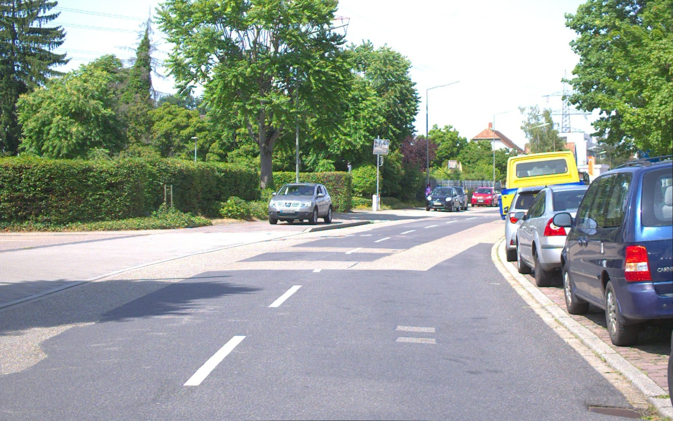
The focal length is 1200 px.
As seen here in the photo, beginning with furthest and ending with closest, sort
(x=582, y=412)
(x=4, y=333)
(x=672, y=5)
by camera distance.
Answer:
(x=672, y=5) > (x=4, y=333) > (x=582, y=412)

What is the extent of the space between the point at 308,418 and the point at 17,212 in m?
32.9

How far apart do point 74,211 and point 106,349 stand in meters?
29.8

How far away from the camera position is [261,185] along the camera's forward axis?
5518 centimetres

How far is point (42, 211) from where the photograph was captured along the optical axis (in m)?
39.3

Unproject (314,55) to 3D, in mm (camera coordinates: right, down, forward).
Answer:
(-848, -6618, 53124)

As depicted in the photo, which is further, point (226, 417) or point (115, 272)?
point (115, 272)

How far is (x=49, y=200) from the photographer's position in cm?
3953

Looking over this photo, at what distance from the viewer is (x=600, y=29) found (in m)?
52.4

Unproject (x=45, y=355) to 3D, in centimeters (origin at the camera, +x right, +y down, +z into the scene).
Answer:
(-255, 130, 1060)

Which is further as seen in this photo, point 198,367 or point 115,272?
point 115,272

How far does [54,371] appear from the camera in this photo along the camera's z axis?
9.55m

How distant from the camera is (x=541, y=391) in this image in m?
8.97

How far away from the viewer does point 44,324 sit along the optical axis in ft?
42.0

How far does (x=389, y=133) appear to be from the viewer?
72.3m

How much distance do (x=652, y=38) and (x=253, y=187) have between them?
18897 millimetres

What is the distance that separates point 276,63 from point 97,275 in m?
36.3

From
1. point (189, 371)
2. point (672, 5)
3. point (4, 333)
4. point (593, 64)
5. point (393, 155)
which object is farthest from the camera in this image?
point (393, 155)

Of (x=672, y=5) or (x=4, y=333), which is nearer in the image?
(x=4, y=333)

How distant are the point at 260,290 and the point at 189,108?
63711 mm

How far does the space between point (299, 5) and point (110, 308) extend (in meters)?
39.6

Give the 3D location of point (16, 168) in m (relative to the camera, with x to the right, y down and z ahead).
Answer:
(-10.28, -1.21, 38.82)

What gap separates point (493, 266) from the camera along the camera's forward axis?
69.3 feet
